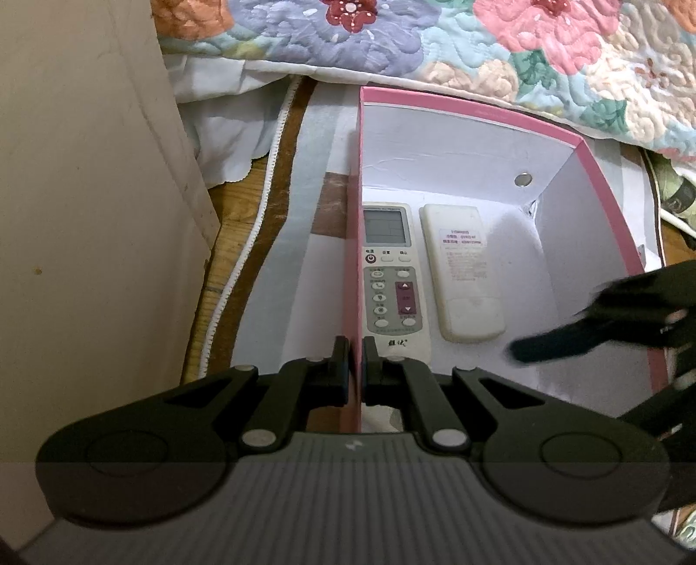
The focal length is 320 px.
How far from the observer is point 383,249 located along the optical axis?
0.819 ft

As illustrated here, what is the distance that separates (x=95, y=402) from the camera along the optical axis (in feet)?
0.356

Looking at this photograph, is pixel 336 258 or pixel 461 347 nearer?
pixel 461 347

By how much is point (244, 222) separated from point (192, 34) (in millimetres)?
168

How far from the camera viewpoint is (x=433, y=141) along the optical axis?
0.805 ft

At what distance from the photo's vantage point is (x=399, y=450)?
2.25 inches

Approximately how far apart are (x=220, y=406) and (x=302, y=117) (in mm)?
273

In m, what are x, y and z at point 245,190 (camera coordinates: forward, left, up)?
(0.292, 0.100, 0.076)

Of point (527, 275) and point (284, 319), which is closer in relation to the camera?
point (284, 319)

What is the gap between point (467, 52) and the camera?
0.222 m

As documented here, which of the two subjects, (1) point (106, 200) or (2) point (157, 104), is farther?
(2) point (157, 104)

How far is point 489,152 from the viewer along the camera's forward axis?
0.821 feet

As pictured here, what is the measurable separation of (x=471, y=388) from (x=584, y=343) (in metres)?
0.110

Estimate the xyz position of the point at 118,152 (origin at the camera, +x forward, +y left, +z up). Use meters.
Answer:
(0.114, 0.107, 0.054)

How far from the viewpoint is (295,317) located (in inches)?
9.39

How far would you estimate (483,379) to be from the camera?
0.081 metres

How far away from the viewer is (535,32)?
0.663 feet

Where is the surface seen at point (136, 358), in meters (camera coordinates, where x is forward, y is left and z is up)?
(0.150, 0.121, -0.050)

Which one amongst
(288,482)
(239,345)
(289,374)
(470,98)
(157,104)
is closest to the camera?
(288,482)

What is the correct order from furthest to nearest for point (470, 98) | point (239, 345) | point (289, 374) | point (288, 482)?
1. point (470, 98)
2. point (239, 345)
3. point (289, 374)
4. point (288, 482)

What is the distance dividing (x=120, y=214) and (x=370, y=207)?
193 millimetres

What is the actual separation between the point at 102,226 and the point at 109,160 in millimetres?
30

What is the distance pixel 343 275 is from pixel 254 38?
189 mm
